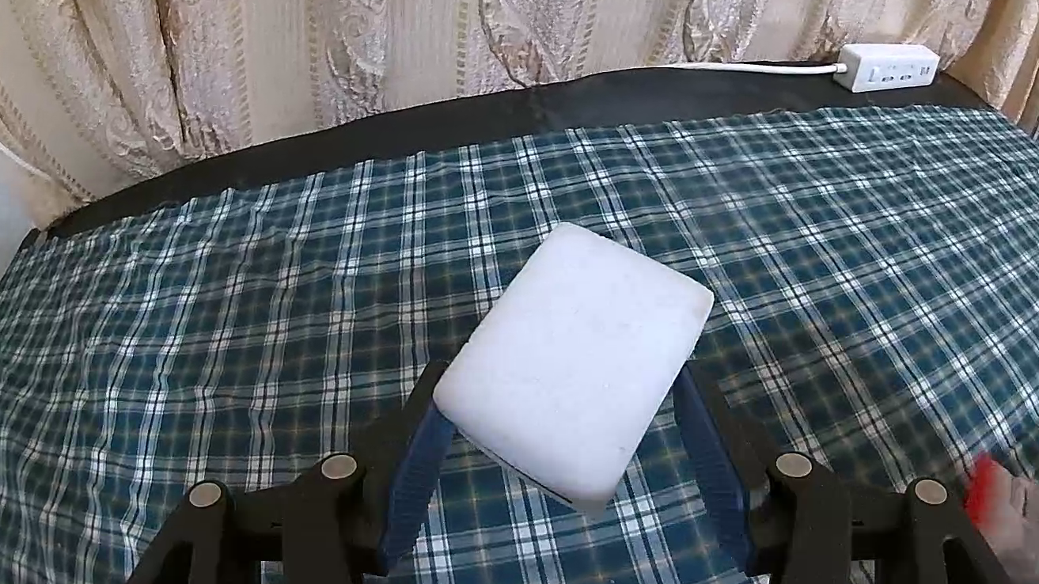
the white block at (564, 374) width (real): 4.4 cm
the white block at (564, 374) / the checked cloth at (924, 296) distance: 24.6 cm
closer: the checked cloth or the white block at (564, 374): the white block
